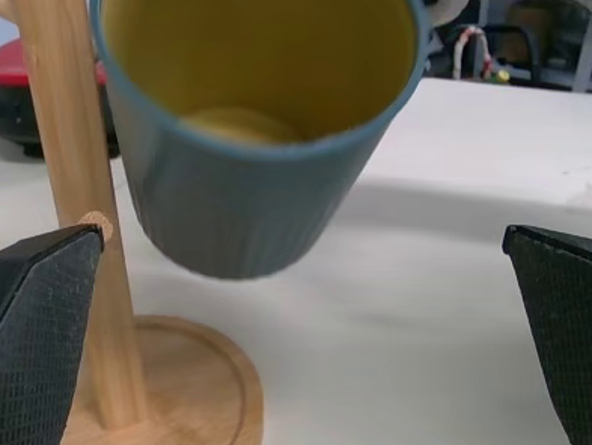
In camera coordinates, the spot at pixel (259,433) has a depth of 26.5 cm.
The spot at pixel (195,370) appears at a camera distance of 28.9 cm.
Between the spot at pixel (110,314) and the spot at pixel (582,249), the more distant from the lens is the spot at pixel (110,314).
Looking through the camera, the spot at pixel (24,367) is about 6.9 cm away.
